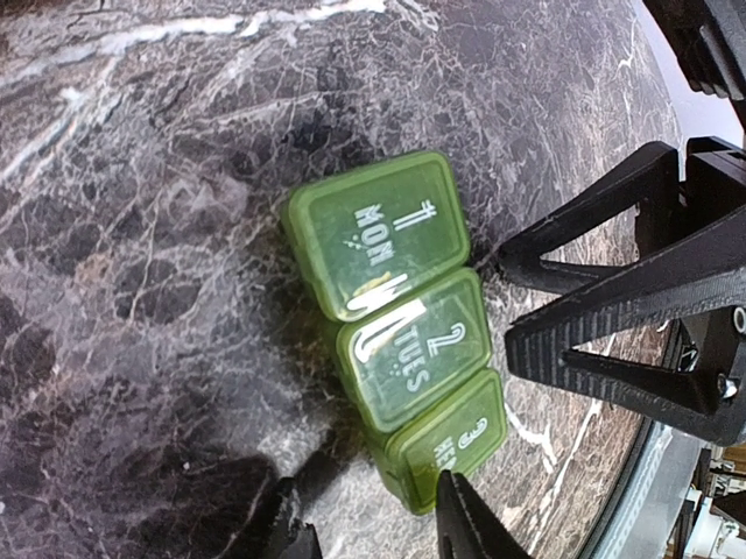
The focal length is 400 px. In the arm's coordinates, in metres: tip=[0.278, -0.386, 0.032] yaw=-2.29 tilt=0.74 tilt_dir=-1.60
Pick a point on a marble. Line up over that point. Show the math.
Marble: at (169, 384)
Going straight down, the gripper lands at: (339, 471)
Error right in the picture ~ -0.044 m
Error up in the picture ~ 0.032 m
Picture right, in the arm's axes = (cos(yaw), sin(yaw)) = (cos(-2.29), sin(-2.29)) = (-0.659, -0.752)
Picture up, in the arm's axes = (-sin(yaw), cos(yaw)) = (0.752, -0.659)
Move = error right * picture right + error up * picture up = -0.044 * (-0.659, -0.752) + 0.032 * (0.752, -0.659) = (0.053, 0.012) m
Target = tip + move = (0.278, -0.386) + (0.053, 0.012) = (0.331, -0.374) m
Distance to move = sqrt(0.053**2 + 0.012**2) = 0.054 m
Lined up already (within 0.02 m)? 0.054 >= 0.02, so no
